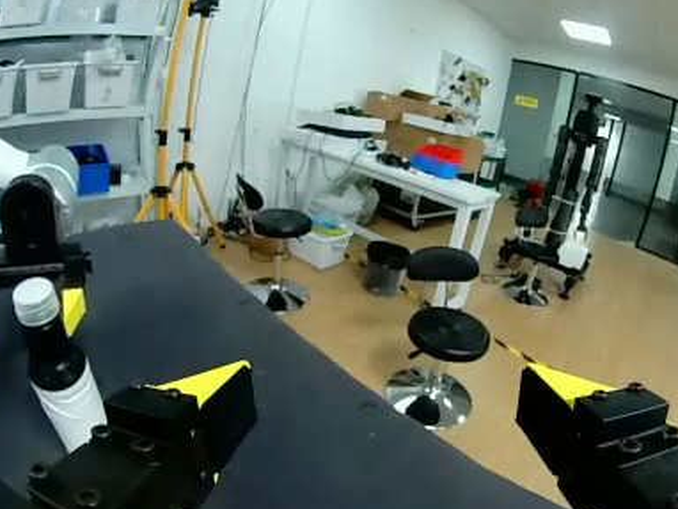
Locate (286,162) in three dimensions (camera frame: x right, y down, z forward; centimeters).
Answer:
(-43.3, -73.7, 294.3)

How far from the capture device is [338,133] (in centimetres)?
235.1

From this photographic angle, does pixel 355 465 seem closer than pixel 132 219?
Yes

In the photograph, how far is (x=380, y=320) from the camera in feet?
6.75

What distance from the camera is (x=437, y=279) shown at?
1.43m

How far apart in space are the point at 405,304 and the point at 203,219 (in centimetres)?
159.0

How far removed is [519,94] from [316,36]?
3.80 metres

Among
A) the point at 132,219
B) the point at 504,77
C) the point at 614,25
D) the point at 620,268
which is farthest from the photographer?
the point at 504,77

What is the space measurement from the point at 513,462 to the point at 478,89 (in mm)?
4664

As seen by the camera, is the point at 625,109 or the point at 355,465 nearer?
the point at 355,465

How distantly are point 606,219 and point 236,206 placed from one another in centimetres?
496.5

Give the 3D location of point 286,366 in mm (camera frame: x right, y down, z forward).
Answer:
(-74, 152, 494)

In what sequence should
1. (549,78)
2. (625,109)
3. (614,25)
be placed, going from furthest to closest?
(549,78) > (625,109) > (614,25)

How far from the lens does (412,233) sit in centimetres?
343.8

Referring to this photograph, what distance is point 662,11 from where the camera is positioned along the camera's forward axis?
1798 mm

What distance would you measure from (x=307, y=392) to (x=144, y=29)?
1890 mm

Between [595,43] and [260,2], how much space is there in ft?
13.66

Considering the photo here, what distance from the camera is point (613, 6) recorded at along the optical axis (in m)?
2.22

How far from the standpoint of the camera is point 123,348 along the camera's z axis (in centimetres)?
45.9

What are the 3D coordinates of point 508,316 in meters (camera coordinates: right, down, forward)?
(1.098, 0.417, 2.250)

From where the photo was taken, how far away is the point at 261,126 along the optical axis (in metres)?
2.71

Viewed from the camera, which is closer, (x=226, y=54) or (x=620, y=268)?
(x=226, y=54)

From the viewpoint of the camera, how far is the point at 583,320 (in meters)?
2.26
